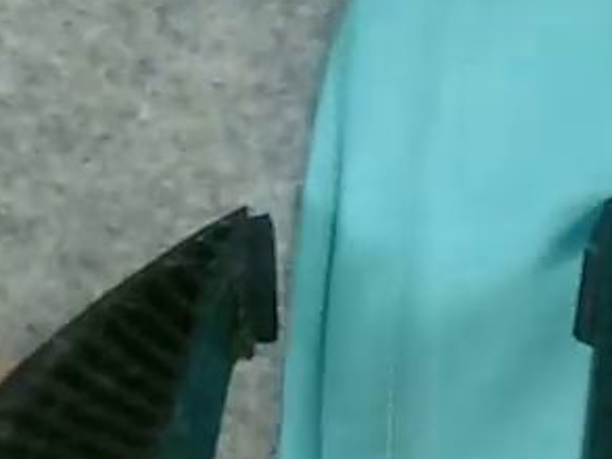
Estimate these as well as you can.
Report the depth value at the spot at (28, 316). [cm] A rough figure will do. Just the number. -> 15
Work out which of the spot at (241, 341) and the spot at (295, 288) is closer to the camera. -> spot at (241, 341)
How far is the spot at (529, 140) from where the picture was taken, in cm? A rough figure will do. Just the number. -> 13
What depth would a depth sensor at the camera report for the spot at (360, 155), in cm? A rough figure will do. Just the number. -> 13
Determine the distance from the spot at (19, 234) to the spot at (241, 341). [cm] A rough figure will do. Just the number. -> 4
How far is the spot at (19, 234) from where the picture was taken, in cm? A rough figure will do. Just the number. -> 14
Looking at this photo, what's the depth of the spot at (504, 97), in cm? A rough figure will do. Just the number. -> 12
